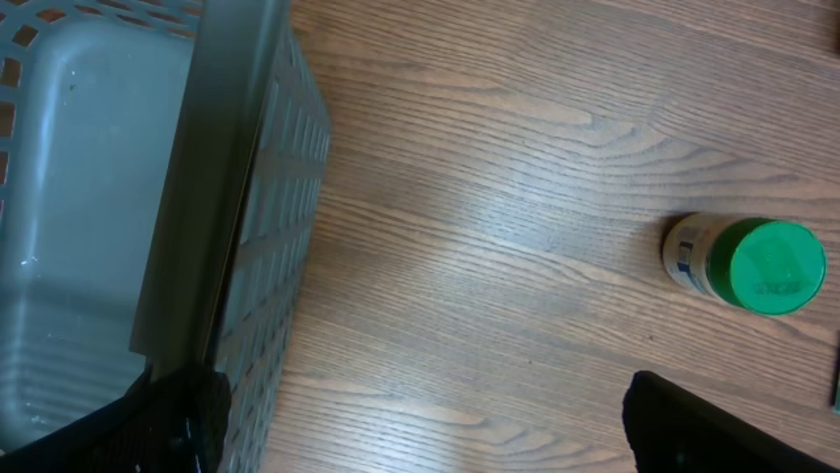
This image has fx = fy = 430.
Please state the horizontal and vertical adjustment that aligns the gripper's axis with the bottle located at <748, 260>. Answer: Right: 8.7 inches, down: 2.7 inches
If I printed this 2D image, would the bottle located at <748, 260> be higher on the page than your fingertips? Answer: Yes
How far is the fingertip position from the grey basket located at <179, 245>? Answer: 2.6 inches
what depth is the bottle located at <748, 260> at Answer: 11.2 inches
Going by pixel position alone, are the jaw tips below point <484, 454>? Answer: No
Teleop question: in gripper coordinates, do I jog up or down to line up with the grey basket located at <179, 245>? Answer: Up
